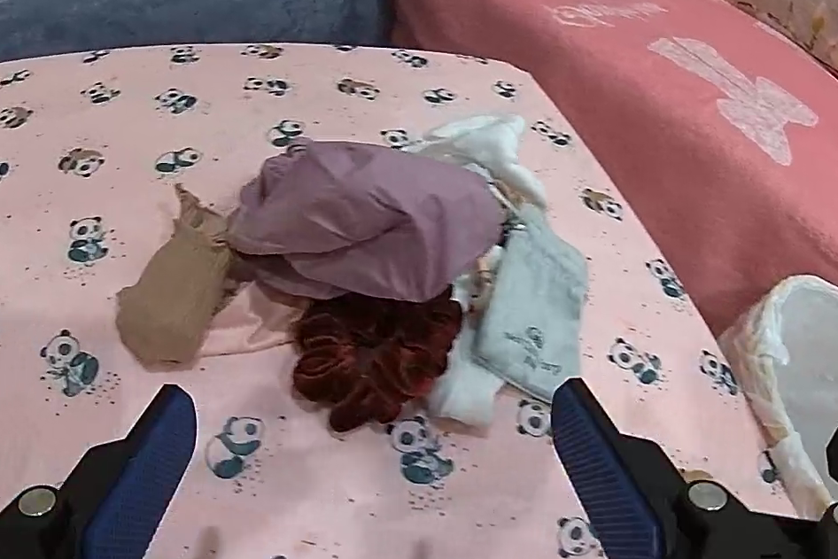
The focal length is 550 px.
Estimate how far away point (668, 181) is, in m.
0.50
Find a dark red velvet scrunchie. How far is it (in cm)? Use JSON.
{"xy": [376, 361], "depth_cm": 23.4}
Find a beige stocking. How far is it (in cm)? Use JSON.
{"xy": [172, 304], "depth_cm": 24.2}
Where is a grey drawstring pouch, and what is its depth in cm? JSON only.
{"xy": [534, 317], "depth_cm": 27.8}
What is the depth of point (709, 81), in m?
0.51
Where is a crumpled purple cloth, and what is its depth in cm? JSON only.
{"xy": [371, 210], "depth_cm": 19.4}
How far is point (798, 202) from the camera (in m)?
0.40
